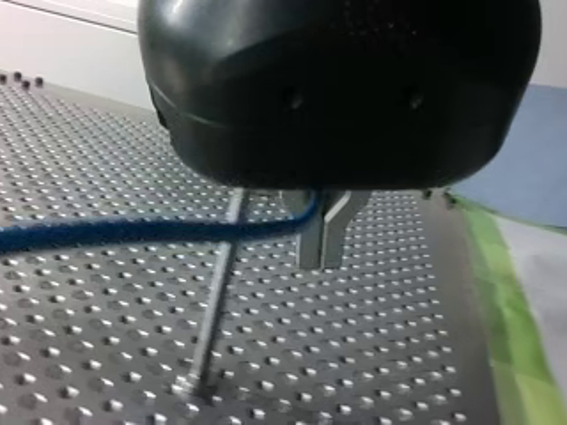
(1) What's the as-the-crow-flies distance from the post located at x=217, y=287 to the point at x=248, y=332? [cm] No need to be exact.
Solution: 8 centimetres.
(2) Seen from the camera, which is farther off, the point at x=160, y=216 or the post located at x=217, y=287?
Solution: The point at x=160, y=216.
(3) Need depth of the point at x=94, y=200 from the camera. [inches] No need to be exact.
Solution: 16 inches.
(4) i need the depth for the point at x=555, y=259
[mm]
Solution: 537 millimetres.
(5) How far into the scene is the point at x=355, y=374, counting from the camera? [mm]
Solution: 289 millimetres.
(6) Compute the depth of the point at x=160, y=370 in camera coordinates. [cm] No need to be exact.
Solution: 26 centimetres.
